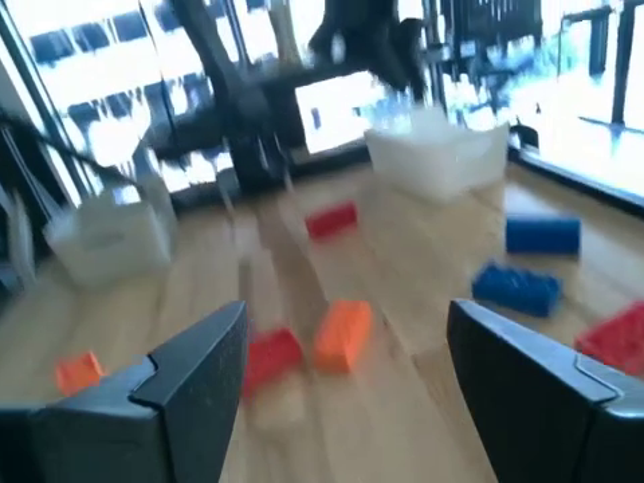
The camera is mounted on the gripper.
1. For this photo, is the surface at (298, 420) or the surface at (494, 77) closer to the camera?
the surface at (298, 420)
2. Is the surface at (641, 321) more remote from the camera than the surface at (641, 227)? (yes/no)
no
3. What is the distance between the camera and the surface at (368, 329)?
around 37.3 cm
